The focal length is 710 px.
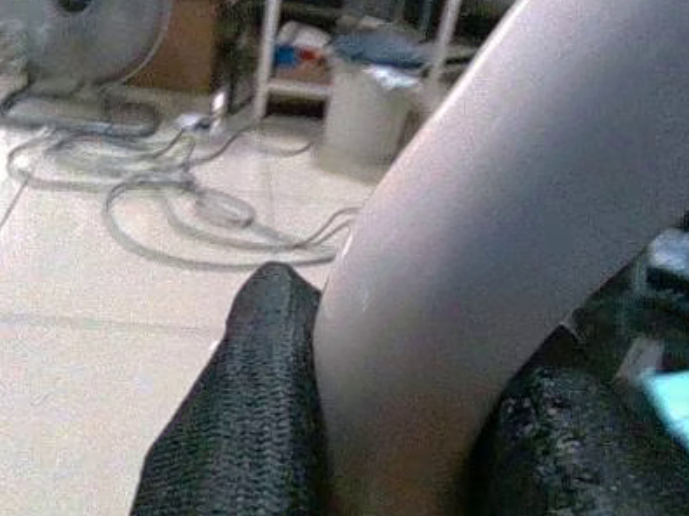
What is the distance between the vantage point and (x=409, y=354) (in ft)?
0.222

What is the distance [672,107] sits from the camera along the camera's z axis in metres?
0.061

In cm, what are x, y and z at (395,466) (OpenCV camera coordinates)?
(0.5, 2.1, 7.3)

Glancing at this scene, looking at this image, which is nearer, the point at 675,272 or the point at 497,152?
the point at 497,152

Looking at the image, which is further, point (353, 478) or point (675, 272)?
point (675, 272)

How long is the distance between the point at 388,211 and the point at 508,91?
16mm

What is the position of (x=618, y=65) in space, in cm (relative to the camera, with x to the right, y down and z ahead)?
(2.3, -1.6, 6.1)

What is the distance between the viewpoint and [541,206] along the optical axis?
0.208 feet

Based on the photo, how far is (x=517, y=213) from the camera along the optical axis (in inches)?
2.51

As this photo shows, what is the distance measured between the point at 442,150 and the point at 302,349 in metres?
0.027

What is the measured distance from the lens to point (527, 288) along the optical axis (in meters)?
0.065

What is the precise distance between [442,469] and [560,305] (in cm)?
2.1

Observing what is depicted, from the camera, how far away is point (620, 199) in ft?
0.207

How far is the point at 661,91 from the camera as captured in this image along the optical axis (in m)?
0.061

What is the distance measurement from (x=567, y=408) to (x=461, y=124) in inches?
1.12

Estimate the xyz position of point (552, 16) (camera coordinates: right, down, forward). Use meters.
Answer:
(0.019, -0.022, 0.064)

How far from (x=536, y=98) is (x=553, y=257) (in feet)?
0.047

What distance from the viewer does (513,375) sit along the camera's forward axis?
2.83 inches

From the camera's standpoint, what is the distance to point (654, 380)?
0.603 meters
